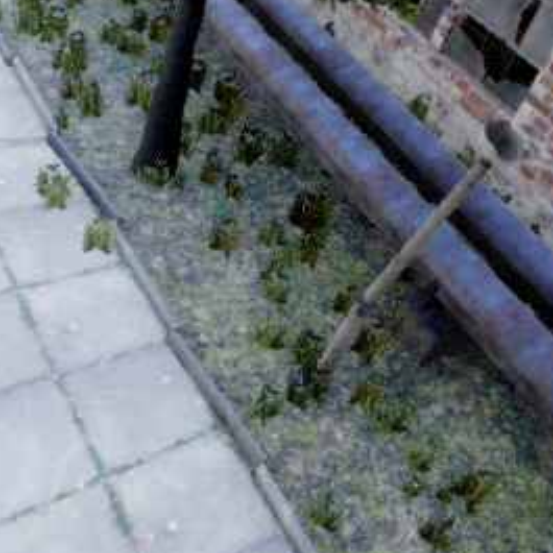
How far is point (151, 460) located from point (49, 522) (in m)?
0.81

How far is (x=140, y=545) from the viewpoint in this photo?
5.20 metres

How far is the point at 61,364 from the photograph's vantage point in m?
6.06

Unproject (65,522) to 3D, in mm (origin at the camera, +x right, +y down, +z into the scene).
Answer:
(-1423, 1706, 5207)

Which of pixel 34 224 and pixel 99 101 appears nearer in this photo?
pixel 34 224

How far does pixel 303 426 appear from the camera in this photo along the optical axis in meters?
6.16

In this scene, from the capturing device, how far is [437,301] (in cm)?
661

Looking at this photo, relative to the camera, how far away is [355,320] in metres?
5.60

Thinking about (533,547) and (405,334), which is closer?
(533,547)

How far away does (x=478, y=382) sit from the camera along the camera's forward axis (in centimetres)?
699

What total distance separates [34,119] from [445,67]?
5.76m

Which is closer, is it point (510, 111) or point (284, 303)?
point (284, 303)

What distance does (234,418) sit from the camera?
5.89 m

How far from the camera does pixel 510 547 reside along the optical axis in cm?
579

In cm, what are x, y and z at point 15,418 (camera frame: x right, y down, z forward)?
(-193, 105, 565)

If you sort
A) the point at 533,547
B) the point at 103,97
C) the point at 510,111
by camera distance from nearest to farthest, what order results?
1. the point at 533,547
2. the point at 103,97
3. the point at 510,111

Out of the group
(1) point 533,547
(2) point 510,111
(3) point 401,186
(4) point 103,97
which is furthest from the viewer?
(2) point 510,111

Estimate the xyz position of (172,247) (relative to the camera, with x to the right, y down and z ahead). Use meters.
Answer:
(-1.03, -0.34, 7.28)

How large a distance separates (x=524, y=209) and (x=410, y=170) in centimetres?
250

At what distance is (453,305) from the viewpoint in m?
6.26

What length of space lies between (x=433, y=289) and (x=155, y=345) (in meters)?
2.62

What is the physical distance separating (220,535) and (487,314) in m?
2.90

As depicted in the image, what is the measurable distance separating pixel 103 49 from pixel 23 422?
5.81m
